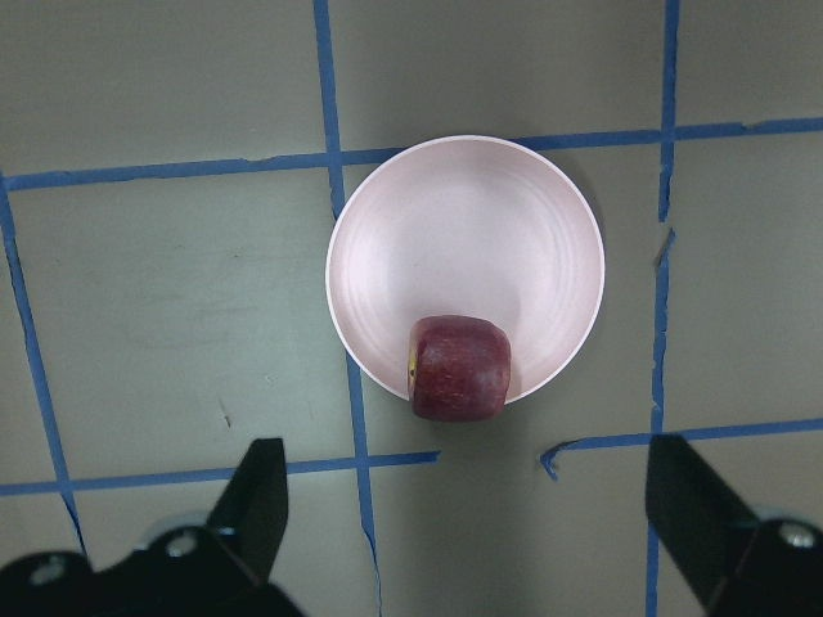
Operator: What's nearer the fingertips, the apple at (458, 354) or the small deep pink bowl at (467, 225)?
Robot: The apple.
